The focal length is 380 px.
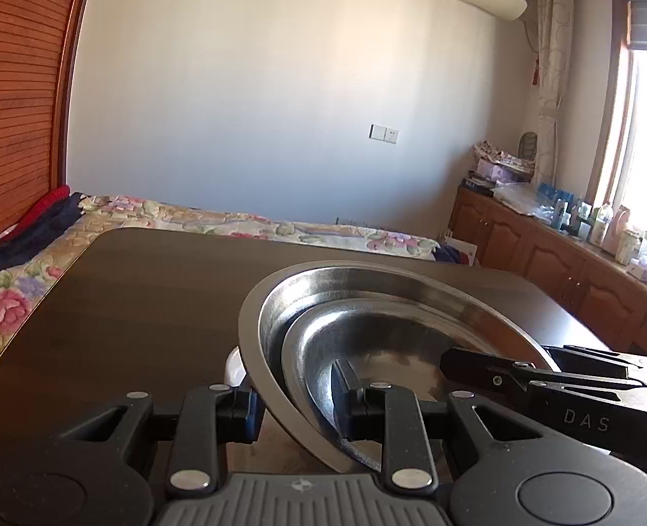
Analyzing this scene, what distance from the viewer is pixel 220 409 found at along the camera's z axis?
0.093 m

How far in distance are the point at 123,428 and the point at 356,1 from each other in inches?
90.66

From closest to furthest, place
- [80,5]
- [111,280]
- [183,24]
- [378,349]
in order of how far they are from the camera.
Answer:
[378,349]
[111,280]
[80,5]
[183,24]

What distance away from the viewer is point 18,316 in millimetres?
512

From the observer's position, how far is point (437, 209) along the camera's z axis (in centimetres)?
234.2

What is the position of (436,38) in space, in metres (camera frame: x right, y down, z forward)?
(0.701, -1.371, 1.913)

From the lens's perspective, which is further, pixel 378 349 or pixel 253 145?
pixel 253 145

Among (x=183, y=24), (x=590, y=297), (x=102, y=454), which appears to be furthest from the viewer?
(x=183, y=24)

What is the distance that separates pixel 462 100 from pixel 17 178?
230.8cm

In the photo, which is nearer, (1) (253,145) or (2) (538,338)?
(2) (538,338)

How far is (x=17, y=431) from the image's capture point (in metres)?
0.145

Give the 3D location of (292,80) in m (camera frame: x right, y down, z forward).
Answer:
(-0.162, -1.009, 1.893)

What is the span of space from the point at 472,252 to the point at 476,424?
2.166 m

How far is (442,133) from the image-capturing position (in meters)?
2.155

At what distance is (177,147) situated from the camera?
6.268 ft

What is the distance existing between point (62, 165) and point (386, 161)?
5.672 feet

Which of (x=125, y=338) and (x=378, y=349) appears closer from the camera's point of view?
(x=378, y=349)

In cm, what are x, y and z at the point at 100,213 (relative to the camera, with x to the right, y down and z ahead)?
(-73.9, -17.4, 108.2)

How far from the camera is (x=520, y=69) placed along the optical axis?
2.045 meters

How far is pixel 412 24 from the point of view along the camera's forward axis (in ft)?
6.114

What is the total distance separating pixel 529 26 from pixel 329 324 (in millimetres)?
2779

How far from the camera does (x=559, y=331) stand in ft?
1.409

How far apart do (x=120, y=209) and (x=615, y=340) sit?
186.6 centimetres
